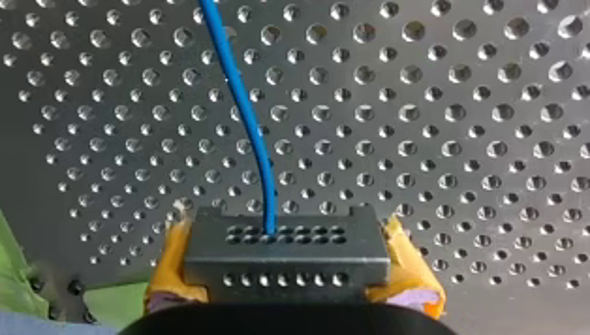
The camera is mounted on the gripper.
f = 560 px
> Depth estimate for the grey connector at (286, 247), please. Answer in a sentence.
The camera depth at the grey connector at (286, 247) is 11.6 cm.
> The perforated table at (485, 110) to the grey connector at (286, 247), how far? Answer in a sentence.
The distance from the perforated table at (485, 110) to the grey connector at (286, 247) is 17.0 cm.
> What depth does the camera see pixel (318, 68) at? Tell me briefly.
The image puts pixel (318, 68) at a depth of 25.6 cm.
